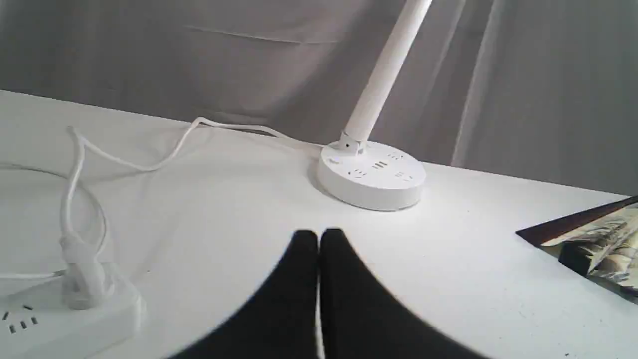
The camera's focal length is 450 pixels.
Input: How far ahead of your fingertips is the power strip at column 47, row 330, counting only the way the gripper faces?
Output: 135 millimeters
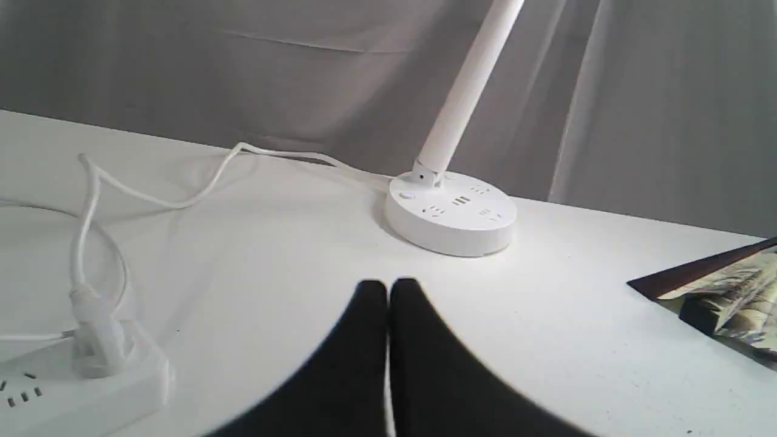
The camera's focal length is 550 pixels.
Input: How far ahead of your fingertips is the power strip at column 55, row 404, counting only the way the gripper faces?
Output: 134 millimeters
